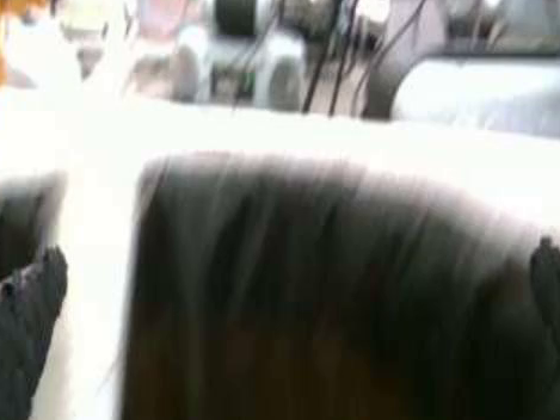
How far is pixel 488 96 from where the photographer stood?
103.4cm

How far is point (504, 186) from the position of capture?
0.58m

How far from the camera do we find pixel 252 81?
2635mm

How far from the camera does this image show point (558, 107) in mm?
1049

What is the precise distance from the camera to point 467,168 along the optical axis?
570 millimetres

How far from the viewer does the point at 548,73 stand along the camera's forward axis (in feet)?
3.42

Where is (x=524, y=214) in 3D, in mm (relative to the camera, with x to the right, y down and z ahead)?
(243, 4, 590)

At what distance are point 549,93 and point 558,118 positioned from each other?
0.04 m

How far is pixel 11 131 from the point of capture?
1.654 ft

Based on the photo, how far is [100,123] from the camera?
1.701 feet

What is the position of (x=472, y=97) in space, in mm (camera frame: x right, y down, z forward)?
(331, -144, 1032)

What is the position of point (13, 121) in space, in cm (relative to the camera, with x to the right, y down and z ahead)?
(-23.2, -5.8, 50.3)

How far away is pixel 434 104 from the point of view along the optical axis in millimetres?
1030
